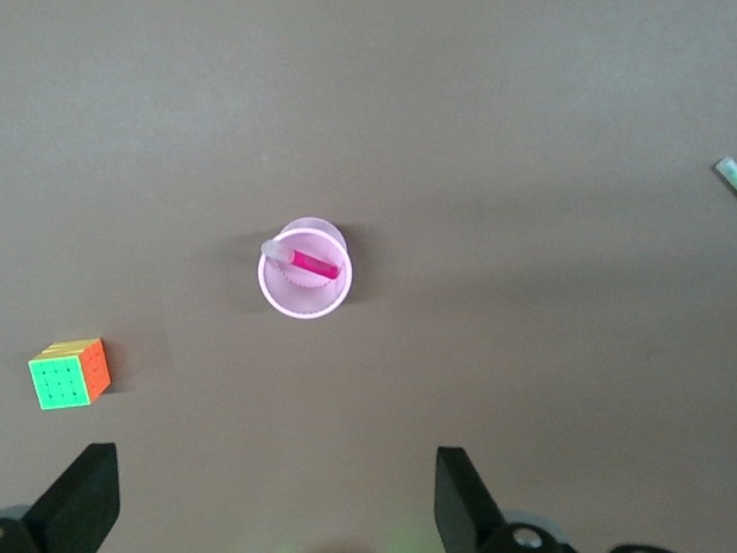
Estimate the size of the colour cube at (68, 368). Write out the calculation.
True size: about 7.5 cm
Endpoints: (63, 343), (76, 406)
Apparent size = sqrt((76 - 63)^2 + (406 - 343)^2) = 64 px
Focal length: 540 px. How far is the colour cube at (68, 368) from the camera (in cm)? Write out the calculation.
Distance from the camera = focal length * true size / apparent size = 540 * 7.5 / 64 = 63.3 cm
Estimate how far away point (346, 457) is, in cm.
67.4
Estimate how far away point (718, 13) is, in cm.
53.9
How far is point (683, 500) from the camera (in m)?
0.667
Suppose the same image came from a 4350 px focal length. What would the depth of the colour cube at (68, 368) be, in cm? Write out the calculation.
Distance from the camera = focal length * true size / apparent size = 4350 * 7.5 / 64 = 509.8 cm
